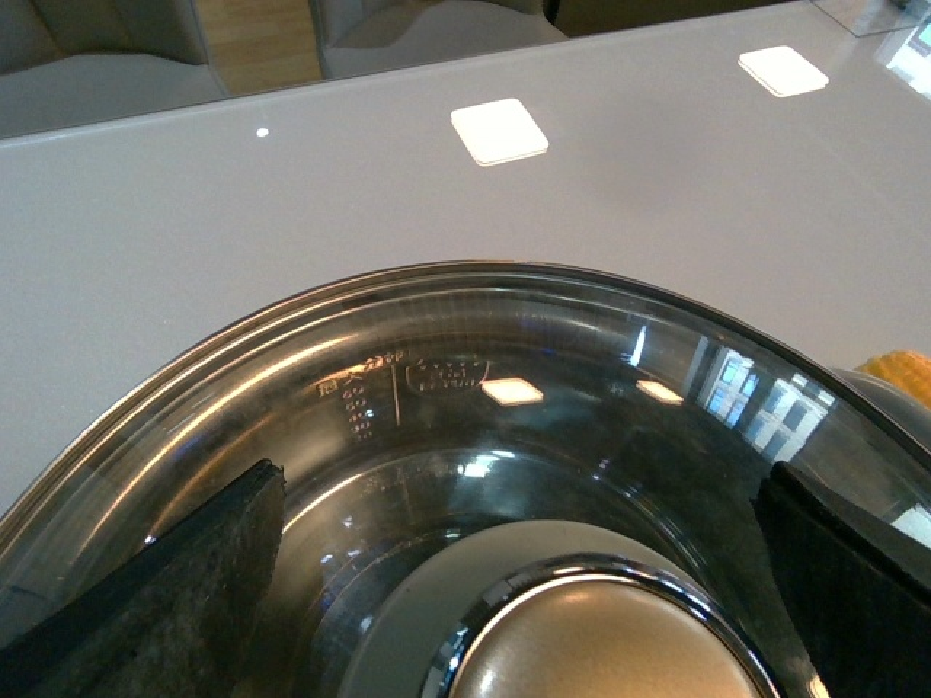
Quick sanity check: is the yellow corn cob closer than 590 mm to the end effector tips? True or false?
True
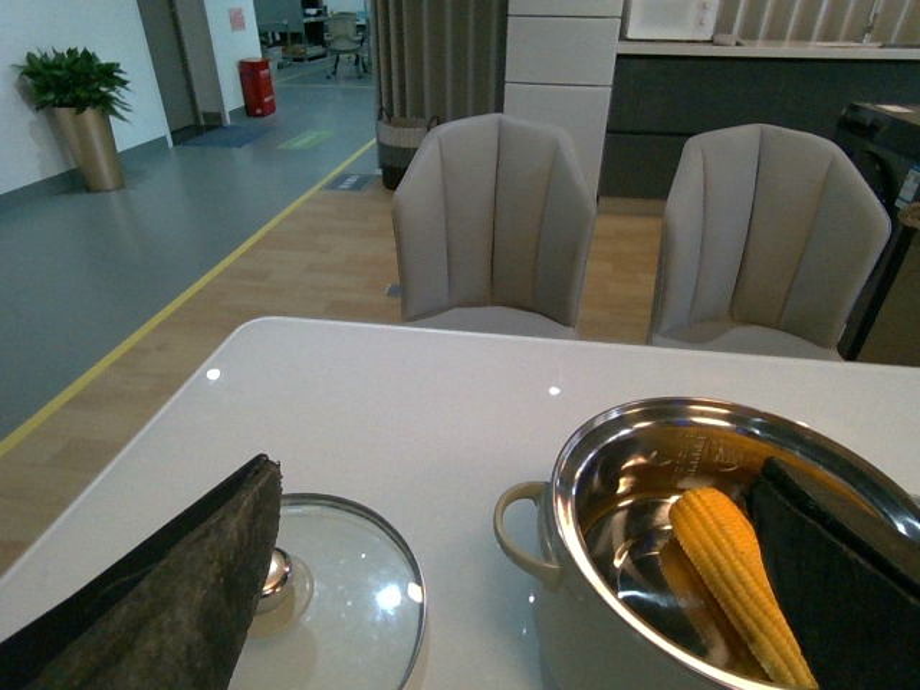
Quick sanity check: is the yellow corn cob at (713, 531) closer than 750 mm to the end effector tips? True or false?
True
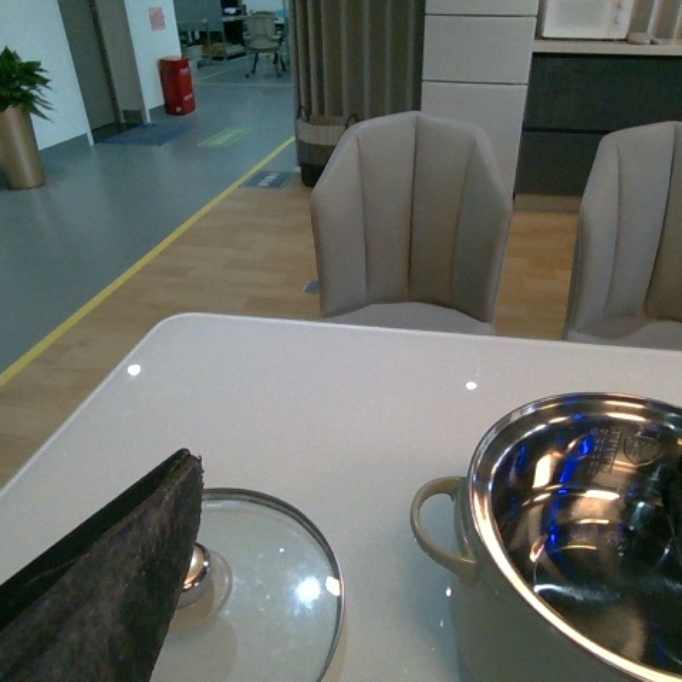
Quick sanity check: is the pot at (570, 590) closer than 600 mm to the end effector tips? True or false?
True
